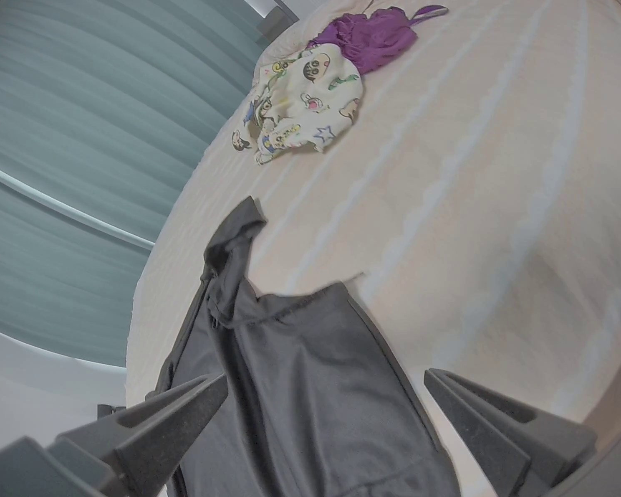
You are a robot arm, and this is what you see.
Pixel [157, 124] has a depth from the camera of 112.6 cm.
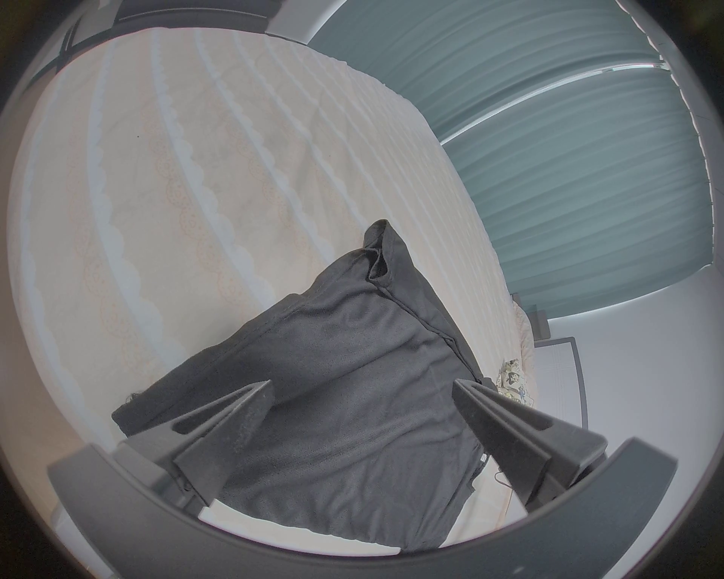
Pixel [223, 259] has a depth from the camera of 12.4 cm.
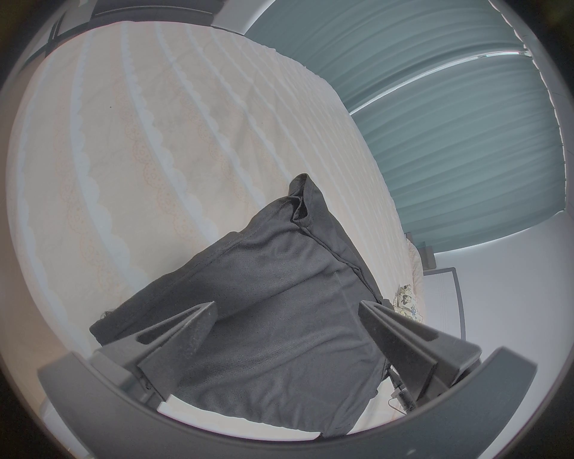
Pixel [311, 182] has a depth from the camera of 23.6 cm.
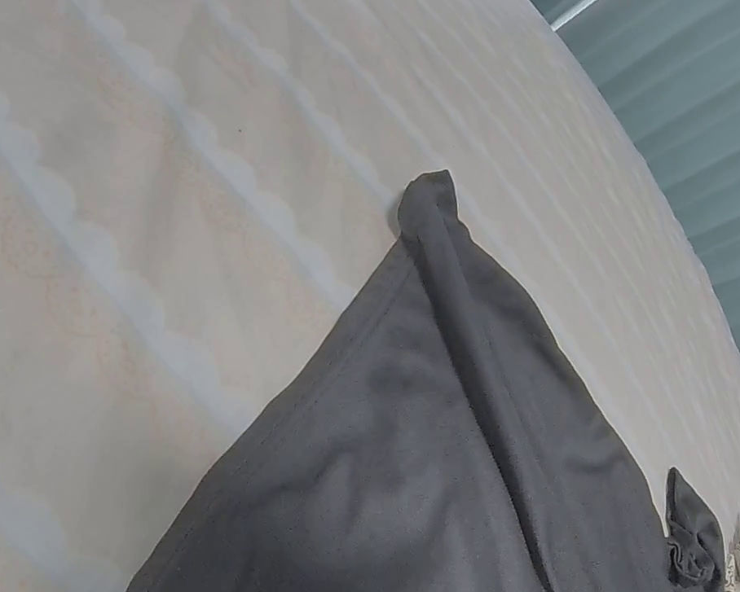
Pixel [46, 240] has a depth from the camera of 13.9 cm.
